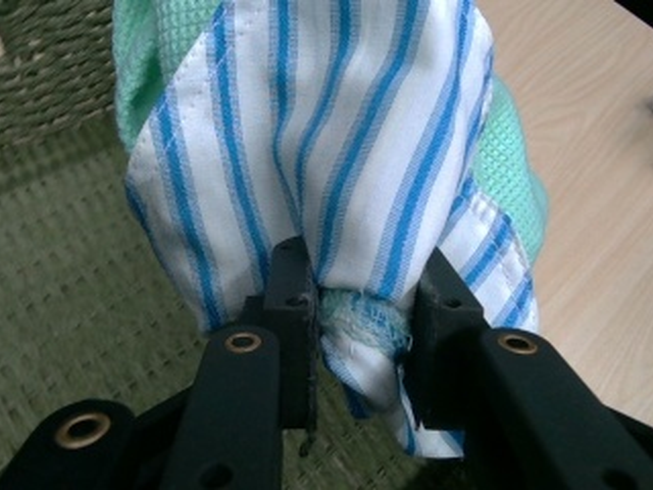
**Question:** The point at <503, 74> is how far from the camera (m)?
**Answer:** About 0.452 m.

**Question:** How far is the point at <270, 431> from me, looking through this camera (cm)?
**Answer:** Approximately 5.3 cm.

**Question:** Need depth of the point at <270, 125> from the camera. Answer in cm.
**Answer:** Its depth is about 9.4 cm.

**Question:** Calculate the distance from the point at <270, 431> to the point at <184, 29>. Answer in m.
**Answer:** About 0.082 m.

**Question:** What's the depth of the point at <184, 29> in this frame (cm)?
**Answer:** Depth: 9.3 cm.

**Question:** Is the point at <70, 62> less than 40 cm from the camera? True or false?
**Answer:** True.

